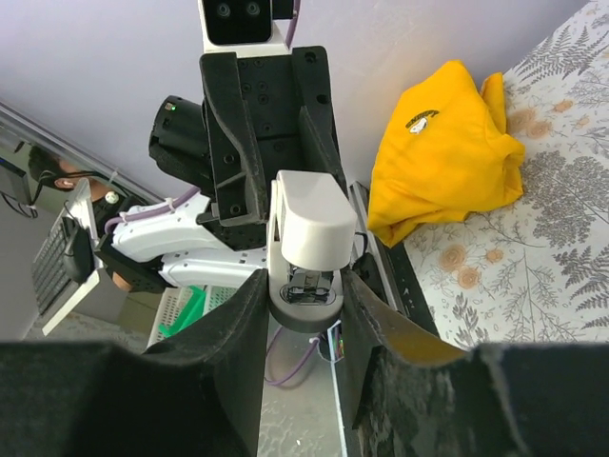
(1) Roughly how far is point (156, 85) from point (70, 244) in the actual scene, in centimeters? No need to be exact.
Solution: Approximately 32cm.
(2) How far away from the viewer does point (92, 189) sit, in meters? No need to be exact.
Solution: It's about 0.72m away.
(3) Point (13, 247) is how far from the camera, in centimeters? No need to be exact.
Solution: 163cm from the camera.
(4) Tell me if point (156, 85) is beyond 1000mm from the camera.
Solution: no
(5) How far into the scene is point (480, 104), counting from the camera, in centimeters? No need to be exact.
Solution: I'd say 48cm.
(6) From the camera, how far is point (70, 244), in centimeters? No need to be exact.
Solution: 65cm, roughly.
